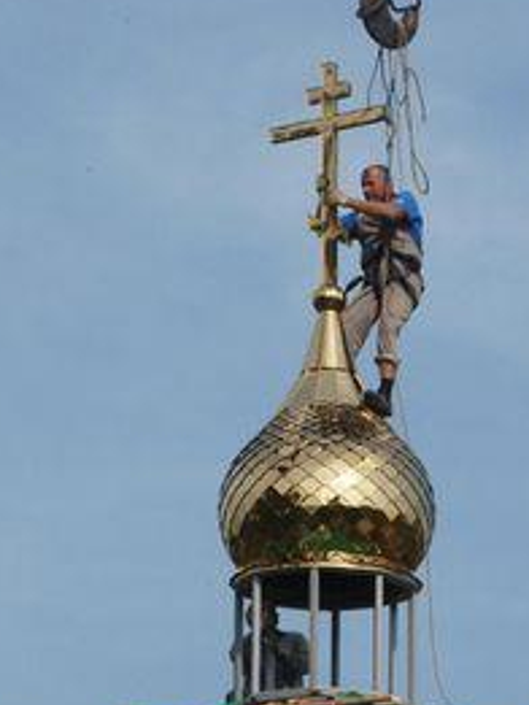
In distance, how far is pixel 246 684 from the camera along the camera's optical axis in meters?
27.5

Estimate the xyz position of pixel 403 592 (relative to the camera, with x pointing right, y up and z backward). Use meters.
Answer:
(0.94, -1.62, -27.73)

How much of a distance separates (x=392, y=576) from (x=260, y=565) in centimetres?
89

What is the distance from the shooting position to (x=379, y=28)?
28544mm

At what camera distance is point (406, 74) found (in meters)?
29.2

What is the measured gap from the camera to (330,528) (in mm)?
27297

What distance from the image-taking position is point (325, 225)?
28598 millimetres

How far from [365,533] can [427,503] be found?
2.07 ft

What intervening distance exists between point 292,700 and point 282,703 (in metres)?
0.09

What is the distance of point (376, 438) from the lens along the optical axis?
91.0ft

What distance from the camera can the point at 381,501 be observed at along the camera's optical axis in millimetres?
27347

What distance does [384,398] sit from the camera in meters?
28.2

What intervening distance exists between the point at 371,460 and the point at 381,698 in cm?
201

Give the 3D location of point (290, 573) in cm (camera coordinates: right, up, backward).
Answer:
(17, -148, -2748)

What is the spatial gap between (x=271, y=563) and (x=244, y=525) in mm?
327

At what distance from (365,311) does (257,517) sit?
1.91 meters

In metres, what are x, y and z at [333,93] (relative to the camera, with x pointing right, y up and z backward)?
(0.48, 1.82, -28.88)

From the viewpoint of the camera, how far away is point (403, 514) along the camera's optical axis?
90.1 feet
